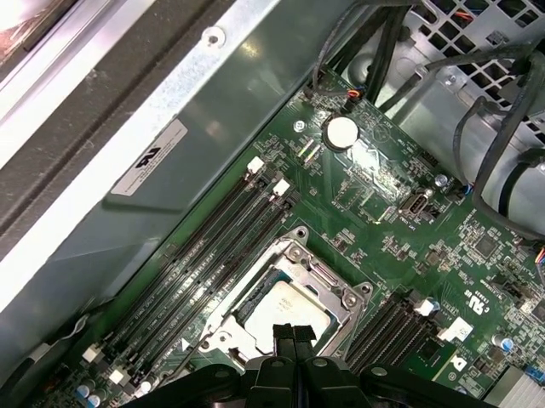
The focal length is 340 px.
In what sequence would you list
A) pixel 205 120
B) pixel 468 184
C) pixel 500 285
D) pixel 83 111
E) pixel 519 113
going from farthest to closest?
1. pixel 500 285
2. pixel 468 184
3. pixel 519 113
4. pixel 205 120
5. pixel 83 111

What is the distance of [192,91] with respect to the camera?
7.0cm

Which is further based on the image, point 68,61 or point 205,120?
point 68,61

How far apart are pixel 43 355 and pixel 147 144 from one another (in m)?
0.16

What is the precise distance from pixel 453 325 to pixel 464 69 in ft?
0.57

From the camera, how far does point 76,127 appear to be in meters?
0.07

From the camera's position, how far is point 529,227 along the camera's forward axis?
9.39 inches

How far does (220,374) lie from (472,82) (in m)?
0.24

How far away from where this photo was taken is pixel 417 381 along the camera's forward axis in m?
0.10

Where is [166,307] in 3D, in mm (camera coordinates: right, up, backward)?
(-67, -63, -214)

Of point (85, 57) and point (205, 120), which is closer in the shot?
point (205, 120)

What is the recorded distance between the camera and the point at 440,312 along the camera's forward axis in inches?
8.28

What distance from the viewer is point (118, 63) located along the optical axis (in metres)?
0.07

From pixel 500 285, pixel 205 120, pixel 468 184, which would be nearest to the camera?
pixel 205 120

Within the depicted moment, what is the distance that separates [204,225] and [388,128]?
0.14 metres

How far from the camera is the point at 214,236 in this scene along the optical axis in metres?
0.21

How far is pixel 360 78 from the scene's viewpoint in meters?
0.24

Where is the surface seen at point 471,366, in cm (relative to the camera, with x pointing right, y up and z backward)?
(13.2, -10.5, -22.1)

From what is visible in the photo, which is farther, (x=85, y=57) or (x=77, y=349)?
(x=85, y=57)

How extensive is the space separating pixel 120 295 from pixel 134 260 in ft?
0.10

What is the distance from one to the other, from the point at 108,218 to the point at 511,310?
251 millimetres

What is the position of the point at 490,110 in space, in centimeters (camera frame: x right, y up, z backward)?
(15.7, 7.0, -23.9)

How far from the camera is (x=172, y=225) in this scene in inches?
8.23
